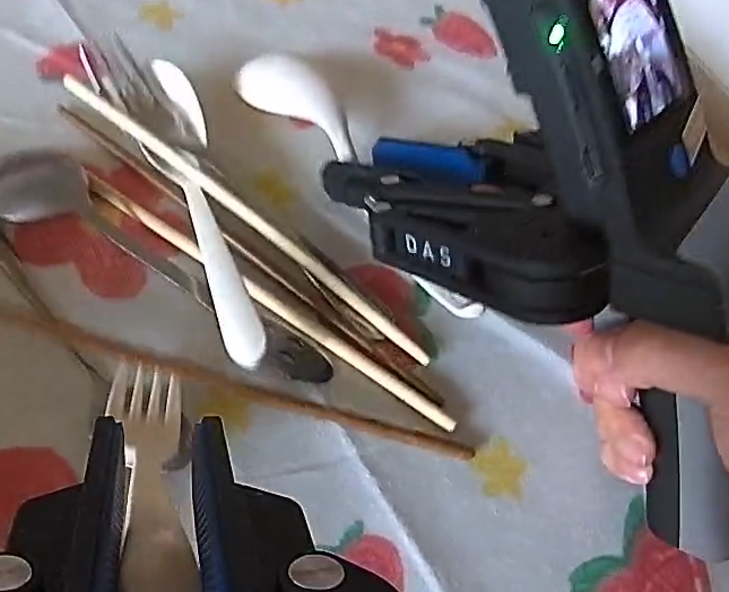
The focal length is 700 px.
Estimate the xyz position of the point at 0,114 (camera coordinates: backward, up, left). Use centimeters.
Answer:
(-27.3, 8.3, 16.0)

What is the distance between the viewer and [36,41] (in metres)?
0.307

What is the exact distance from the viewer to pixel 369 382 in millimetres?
265

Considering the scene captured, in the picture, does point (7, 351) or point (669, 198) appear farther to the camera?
point (7, 351)

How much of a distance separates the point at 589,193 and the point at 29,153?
0.221m

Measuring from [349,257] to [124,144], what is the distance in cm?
11.0

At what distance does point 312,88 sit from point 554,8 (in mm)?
163

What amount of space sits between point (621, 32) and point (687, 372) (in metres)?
0.097

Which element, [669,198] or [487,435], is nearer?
[669,198]

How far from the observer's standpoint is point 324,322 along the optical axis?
26.9cm

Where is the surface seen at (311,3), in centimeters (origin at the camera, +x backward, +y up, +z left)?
(-39.6, 17.6, 2.5)

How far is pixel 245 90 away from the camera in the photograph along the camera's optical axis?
32.4cm

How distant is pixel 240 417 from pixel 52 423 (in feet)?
0.213

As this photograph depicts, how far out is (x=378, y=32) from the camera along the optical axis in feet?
1.314

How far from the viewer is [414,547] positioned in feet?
0.771

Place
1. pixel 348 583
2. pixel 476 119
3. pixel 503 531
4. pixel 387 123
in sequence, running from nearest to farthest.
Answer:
pixel 348 583 < pixel 503 531 < pixel 387 123 < pixel 476 119

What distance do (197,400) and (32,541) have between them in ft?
0.515

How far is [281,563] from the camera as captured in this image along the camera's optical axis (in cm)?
8.3

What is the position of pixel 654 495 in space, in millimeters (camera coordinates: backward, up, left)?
(-246, -75, -116)

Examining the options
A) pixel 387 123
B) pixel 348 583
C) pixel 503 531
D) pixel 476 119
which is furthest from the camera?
pixel 476 119

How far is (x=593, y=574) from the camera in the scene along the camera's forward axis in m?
0.254

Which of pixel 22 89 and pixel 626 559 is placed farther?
pixel 22 89

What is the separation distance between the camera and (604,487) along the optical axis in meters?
0.278
